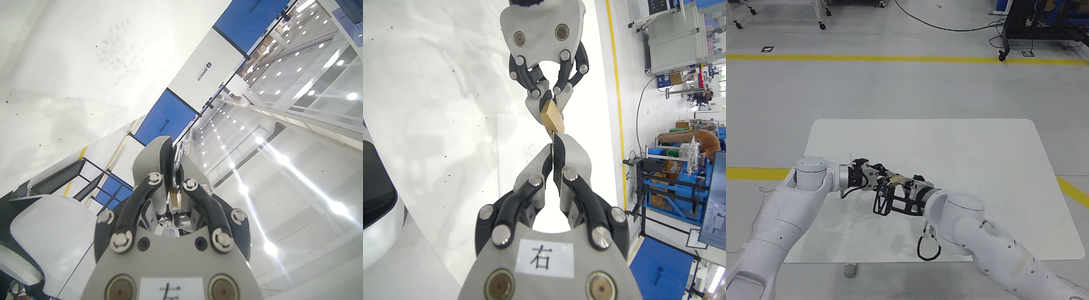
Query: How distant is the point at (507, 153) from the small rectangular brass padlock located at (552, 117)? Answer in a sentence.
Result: I get 0.18m.
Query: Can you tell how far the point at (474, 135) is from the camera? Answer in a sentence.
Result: The point at (474, 135) sits about 0.25m away.
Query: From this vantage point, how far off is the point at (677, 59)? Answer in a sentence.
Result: I'd say 2.21m.
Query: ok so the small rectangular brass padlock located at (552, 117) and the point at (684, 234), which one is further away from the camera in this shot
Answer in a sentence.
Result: The point at (684, 234) is deeper.
